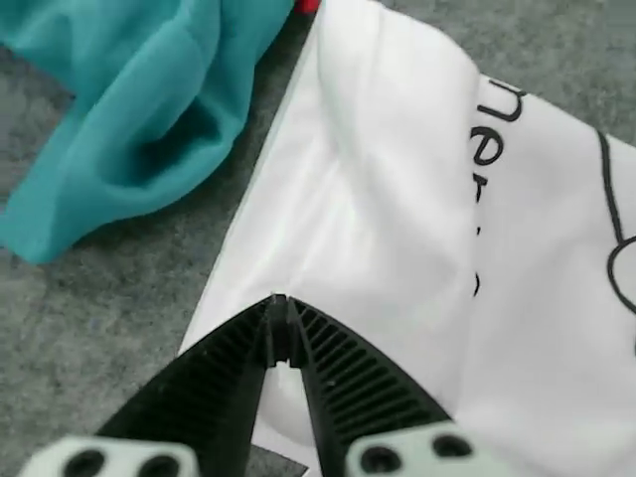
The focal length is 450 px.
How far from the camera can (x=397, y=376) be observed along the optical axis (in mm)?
94

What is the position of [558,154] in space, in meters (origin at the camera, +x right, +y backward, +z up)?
(0.082, -0.149, 0.026)

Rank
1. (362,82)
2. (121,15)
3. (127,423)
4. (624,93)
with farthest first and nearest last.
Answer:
(624,93) → (362,82) → (121,15) → (127,423)

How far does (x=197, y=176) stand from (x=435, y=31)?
0.270ft

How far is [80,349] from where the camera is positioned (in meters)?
0.14

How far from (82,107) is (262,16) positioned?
5.5cm

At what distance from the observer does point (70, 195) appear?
9.1 centimetres

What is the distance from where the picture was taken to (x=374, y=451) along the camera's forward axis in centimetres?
7.4

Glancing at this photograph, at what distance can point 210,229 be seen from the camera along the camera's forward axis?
0.14m

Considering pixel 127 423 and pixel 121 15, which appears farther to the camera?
pixel 121 15

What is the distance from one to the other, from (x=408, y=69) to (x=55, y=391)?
0.15 m

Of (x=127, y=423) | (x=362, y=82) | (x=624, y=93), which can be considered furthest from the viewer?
(x=624, y=93)

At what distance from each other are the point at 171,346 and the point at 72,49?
8.8 cm

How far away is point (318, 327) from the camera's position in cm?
11.4

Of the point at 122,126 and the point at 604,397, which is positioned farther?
the point at 604,397

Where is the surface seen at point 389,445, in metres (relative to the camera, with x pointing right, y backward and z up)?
(0.013, -0.075, -0.035)

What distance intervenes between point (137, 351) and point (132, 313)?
0.040 ft

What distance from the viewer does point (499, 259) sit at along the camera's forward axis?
150 millimetres

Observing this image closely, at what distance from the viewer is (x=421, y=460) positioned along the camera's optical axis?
7.2 centimetres

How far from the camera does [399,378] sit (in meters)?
0.09

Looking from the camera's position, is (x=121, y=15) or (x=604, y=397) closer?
(x=121, y=15)

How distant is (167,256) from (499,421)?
118mm

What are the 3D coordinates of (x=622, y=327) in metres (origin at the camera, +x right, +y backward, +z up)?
(0.108, -0.156, -0.032)
